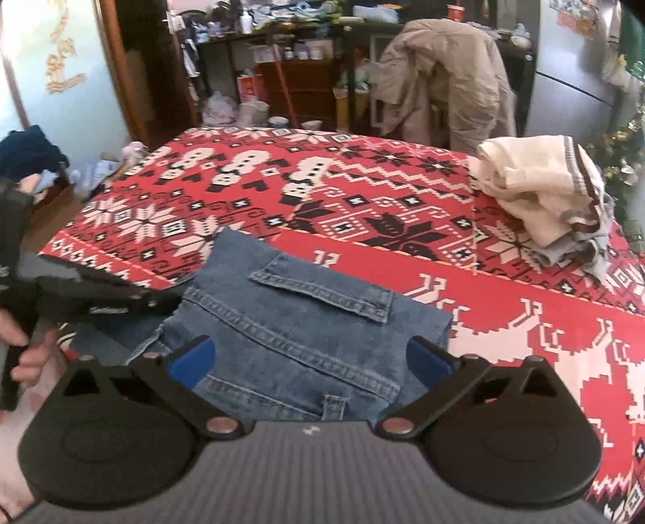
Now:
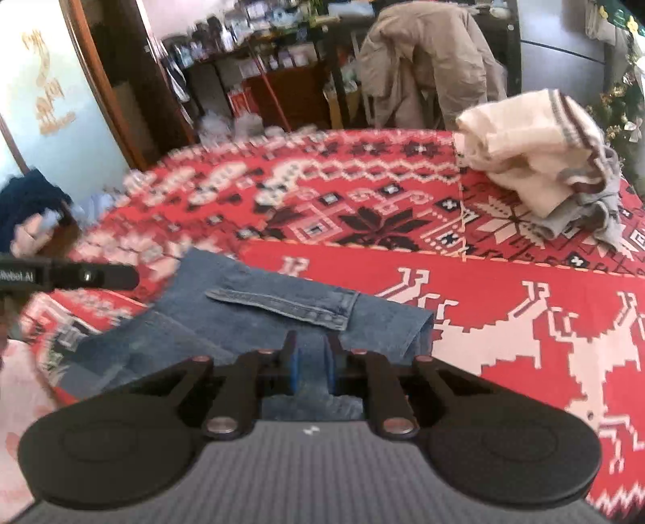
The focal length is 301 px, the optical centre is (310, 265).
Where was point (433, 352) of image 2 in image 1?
[450, 348]
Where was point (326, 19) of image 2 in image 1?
[349, 19]
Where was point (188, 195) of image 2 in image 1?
[209, 174]
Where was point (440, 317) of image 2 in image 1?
[455, 320]
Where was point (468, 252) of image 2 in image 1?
[478, 267]
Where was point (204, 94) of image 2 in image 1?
[213, 73]
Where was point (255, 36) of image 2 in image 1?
[275, 23]
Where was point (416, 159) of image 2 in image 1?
[434, 175]
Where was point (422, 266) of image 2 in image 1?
[440, 274]
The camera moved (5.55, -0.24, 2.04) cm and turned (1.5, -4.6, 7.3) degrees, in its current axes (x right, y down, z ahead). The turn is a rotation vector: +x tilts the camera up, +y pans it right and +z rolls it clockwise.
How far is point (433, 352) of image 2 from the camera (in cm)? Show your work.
Same point in image 1: (450, 348)
Lens distortion: too large to triangulate
Depth by eye ≈ 19.5 cm
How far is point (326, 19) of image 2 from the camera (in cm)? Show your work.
Same point in image 1: (349, 19)
Lens distortion: too large to triangulate
Depth by eye ≈ 111.9 cm
